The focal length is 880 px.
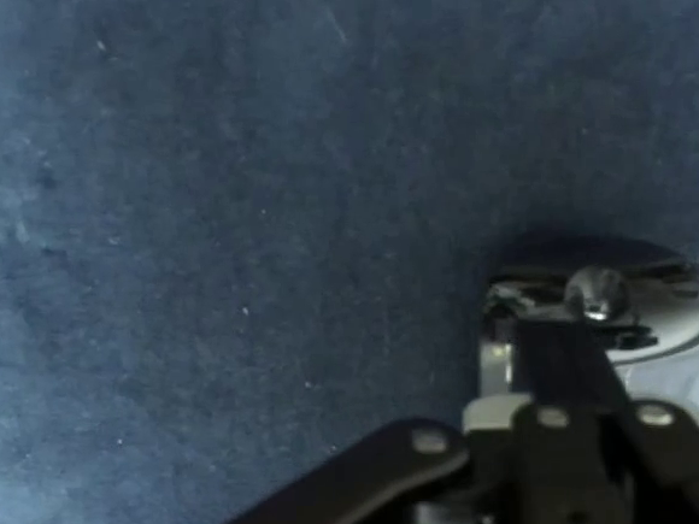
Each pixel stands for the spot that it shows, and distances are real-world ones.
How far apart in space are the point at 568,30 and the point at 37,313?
14.3 centimetres

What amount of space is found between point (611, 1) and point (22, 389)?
173 mm

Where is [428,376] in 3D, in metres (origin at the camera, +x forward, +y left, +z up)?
(0.216, -0.020, -0.028)

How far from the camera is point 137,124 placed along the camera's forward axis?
201 mm

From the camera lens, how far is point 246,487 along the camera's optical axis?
0.226 meters

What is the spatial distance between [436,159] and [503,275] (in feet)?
0.102

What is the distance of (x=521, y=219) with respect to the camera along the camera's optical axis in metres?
0.208

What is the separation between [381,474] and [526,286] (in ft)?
0.296

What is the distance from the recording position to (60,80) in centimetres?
19.9

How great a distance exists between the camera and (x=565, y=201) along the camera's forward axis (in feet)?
0.684

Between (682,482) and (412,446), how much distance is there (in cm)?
3.4

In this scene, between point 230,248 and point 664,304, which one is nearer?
point 664,304

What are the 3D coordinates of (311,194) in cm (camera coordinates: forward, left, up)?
(20.5, 0.9, 1.6)

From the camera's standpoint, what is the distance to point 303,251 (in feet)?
0.683

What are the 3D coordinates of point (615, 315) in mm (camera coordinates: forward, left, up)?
(183, -56, -11)

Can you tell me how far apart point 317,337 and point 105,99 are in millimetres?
73

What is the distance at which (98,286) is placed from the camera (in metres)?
0.214

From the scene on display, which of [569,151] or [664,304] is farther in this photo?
[569,151]

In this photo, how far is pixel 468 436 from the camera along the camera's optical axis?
0.129m

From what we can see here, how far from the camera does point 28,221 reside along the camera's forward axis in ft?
0.691
